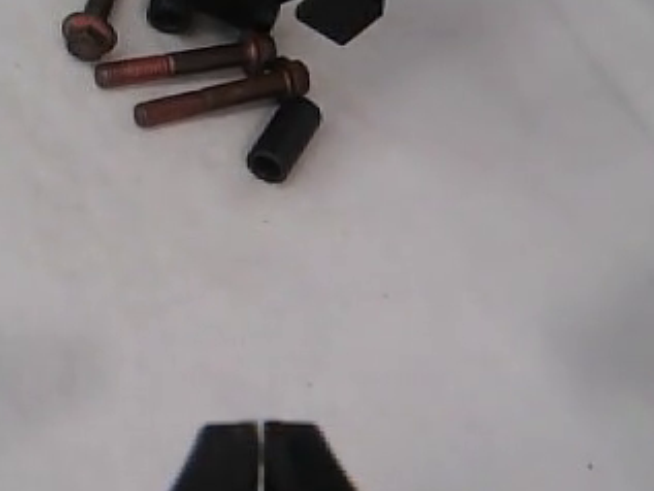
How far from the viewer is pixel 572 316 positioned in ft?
1.40

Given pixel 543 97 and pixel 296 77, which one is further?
pixel 543 97

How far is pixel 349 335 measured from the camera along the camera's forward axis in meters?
0.38

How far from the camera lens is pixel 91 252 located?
0.35 meters

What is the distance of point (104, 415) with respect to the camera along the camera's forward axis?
327mm

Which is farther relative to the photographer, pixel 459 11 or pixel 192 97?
pixel 459 11

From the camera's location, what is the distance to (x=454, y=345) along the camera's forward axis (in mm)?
396

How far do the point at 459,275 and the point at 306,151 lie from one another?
7.8 cm

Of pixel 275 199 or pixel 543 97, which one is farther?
pixel 543 97

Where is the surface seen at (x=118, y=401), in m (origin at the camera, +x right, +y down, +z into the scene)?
(-0.068, 0.051, 0.331)

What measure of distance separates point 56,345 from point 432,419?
0.14 meters

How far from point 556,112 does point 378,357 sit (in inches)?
6.23

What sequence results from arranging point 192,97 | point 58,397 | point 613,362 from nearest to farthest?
point 58,397 → point 192,97 → point 613,362

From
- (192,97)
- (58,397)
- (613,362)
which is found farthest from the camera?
(613,362)

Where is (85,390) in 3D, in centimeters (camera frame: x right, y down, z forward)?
(-7.8, 4.7, 32.7)

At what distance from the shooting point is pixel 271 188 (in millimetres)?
387

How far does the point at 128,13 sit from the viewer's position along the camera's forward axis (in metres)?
0.39

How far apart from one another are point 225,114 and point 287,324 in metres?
0.09

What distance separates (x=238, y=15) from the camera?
0.39m

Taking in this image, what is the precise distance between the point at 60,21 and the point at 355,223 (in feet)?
0.45

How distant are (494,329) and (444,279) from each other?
2.7 centimetres

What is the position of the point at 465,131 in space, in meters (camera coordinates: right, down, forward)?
(0.059, -0.049, 0.441)

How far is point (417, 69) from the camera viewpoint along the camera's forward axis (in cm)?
44.2
